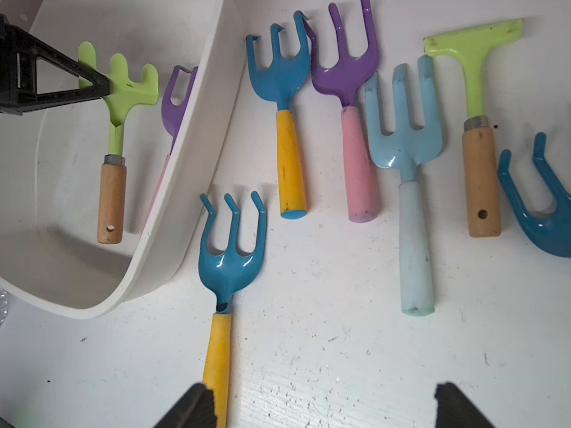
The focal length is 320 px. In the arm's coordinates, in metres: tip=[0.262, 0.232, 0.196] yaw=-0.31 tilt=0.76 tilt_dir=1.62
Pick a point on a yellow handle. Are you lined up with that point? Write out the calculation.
Yellow handle: at (215, 378)
Spot straight below the gripper: (388, 336)
Error right in the image ≈ -0.154 m
Error up in the image ≈ -0.039 m
Image right, in the arm's axes = (cos(yaw), sin(yaw)) = (cos(-0.31), sin(-0.31)) = (0.952, -0.305)
Image up, in the arm's axes = (-sin(yaw), cos(yaw)) = (0.305, 0.952)
Move = error right × image right + error up × image up = -0.154 × (0.952, -0.305) + (-0.039) × (0.305, 0.952) = (-0.159, 0.010) m
Goal = tip + move = (0.262, 0.232) + (-0.159, 0.010) = (0.103, 0.242) m
Distance to move = √((-0.159)² + 0.010²) = 0.159 m
Lined up (within 0.02 m)? 0.159 ≥ 0.02, so no
